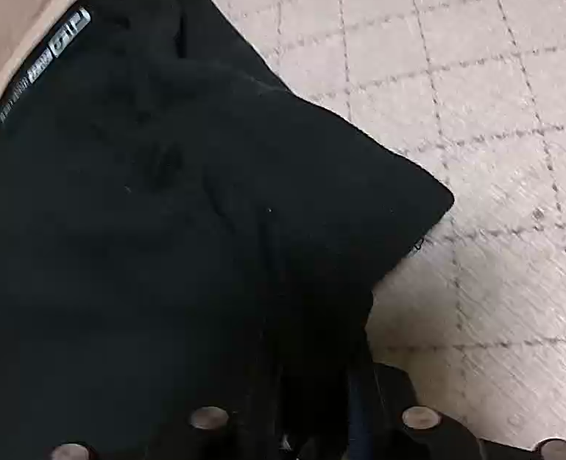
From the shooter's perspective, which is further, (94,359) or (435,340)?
(94,359)

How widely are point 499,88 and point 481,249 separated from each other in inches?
2.44

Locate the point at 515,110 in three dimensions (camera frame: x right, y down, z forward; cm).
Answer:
(8.2, -4.2, 14.1)

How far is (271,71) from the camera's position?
0.200m

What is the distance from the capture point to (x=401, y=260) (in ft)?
0.470

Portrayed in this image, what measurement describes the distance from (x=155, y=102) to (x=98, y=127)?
0.049 meters

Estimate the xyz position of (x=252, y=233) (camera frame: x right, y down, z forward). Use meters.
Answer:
(-0.011, 0.001, 0.171)

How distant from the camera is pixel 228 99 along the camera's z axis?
7.78 inches

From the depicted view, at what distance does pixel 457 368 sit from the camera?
0.126m

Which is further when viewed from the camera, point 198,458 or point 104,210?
point 104,210

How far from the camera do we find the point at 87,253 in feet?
0.714

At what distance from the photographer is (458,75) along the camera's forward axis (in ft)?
0.514

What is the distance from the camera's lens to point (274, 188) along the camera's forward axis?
6.75 inches

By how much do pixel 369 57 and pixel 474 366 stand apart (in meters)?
0.129

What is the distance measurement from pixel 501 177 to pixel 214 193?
0.112m

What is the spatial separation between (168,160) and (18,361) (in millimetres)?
157

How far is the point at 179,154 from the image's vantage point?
205 mm

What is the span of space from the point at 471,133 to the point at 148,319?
0.491 ft

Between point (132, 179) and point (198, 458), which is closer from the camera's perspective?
point (198, 458)

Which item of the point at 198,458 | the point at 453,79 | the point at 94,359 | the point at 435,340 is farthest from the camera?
the point at 94,359

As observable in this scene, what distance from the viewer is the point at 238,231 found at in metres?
0.175

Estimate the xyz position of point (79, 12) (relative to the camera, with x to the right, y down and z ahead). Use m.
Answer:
(-0.151, -0.157, 0.280)

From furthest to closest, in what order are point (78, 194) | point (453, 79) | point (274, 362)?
1. point (78, 194)
2. point (453, 79)
3. point (274, 362)
